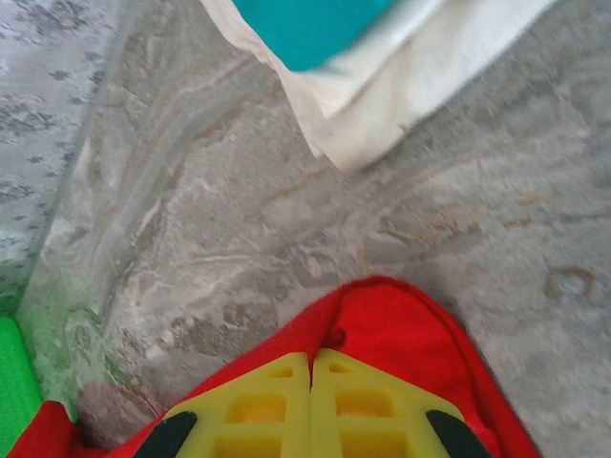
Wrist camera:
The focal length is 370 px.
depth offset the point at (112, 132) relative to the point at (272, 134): 10.8 cm
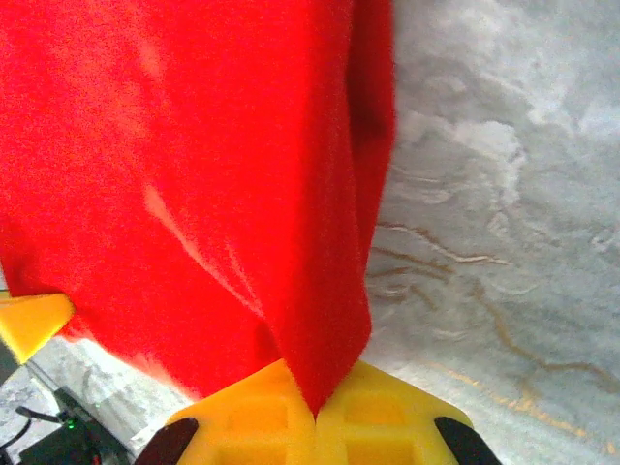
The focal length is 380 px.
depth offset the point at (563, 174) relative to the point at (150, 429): -22.3 cm
